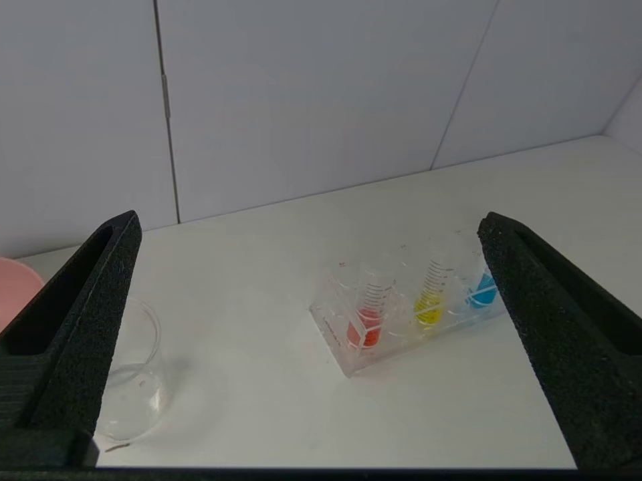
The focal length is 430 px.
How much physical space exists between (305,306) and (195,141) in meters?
0.220

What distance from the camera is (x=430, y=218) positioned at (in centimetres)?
61.5

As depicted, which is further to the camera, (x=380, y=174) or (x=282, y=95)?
(x=380, y=174)

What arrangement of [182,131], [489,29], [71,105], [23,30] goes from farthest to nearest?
[489,29]
[182,131]
[71,105]
[23,30]

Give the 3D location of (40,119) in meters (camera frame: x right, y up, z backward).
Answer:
(-0.259, 0.112, -0.370)

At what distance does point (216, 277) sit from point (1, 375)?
0.432 metres

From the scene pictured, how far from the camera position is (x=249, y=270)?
19.81 inches

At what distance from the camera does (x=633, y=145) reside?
813mm

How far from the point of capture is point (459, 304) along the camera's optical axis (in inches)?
19.00

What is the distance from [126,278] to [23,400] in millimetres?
46

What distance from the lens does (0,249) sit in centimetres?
44.2

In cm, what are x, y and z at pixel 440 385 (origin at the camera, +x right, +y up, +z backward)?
(11.6, -14.3, -43.8)

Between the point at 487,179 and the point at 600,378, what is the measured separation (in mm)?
662

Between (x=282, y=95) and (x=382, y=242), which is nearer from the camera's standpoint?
(x=282, y=95)

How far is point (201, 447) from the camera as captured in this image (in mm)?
362

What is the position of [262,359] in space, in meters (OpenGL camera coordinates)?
(-0.059, -0.119, -0.428)

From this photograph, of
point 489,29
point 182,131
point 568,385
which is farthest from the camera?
point 489,29

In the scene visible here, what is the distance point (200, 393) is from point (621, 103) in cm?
85.3

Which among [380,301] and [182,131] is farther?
[182,131]

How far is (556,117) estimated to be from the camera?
0.753 m

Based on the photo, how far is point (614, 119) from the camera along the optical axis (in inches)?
32.62

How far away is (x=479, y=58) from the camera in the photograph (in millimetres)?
578

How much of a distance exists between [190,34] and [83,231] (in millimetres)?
257
